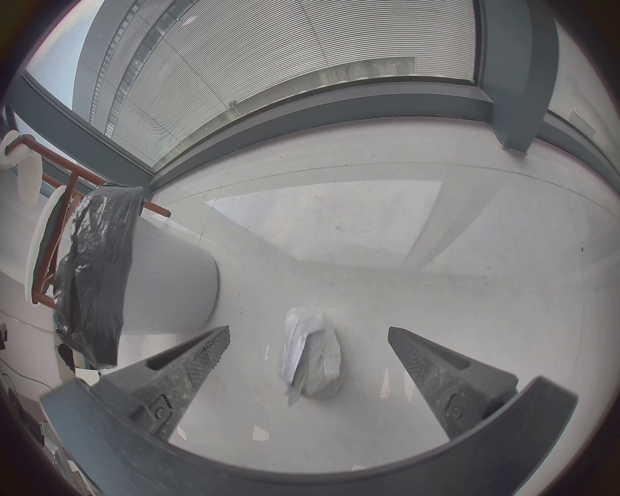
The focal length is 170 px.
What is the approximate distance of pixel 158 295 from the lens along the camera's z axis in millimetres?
170

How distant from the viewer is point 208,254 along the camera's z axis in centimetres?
30.5

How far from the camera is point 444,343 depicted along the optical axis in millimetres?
134
